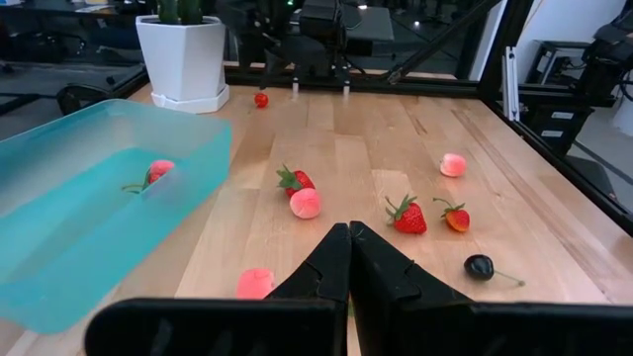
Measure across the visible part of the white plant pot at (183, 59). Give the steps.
Real span: about 11.7 cm
Opposite edges: (147, 66), (222, 61)
Span in pixels = sqrt((222 - 147)^2 + (66 - 61)^2) = 75 px
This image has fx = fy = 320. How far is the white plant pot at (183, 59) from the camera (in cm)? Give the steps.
Depth = focal length * real span / span in pixels = 320 * 11.7 / 75 = 49.9 cm
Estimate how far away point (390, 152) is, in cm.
48.2
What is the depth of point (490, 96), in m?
0.687
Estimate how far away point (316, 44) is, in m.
0.452
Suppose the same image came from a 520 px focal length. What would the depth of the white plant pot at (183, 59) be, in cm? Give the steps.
Depth = focal length * real span / span in pixels = 520 * 11.7 / 75 = 81.1 cm
